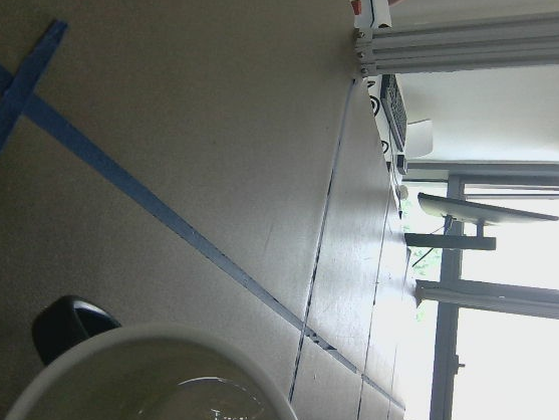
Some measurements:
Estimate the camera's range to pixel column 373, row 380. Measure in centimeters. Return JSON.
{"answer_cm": 93.3}
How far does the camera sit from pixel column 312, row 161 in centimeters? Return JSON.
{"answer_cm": 50.3}
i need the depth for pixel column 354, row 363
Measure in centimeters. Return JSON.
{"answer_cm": 75.9}
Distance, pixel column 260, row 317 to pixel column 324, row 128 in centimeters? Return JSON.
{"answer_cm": 24.1}
